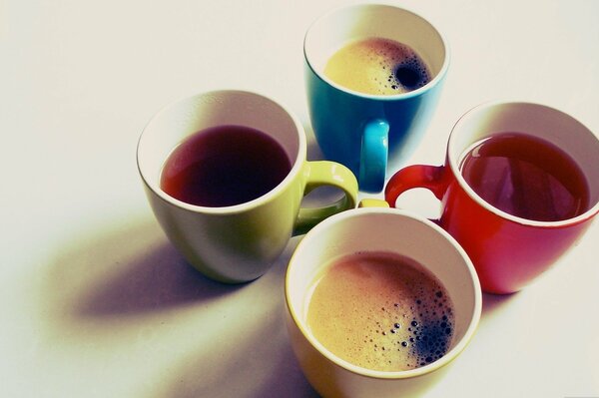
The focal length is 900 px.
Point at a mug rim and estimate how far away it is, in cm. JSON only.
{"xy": [372, 371], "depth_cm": 36.7}
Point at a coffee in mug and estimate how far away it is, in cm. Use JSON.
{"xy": [381, 311], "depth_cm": 42.6}
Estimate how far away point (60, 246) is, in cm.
48.4
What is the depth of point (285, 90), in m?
0.563
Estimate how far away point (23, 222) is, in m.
0.495
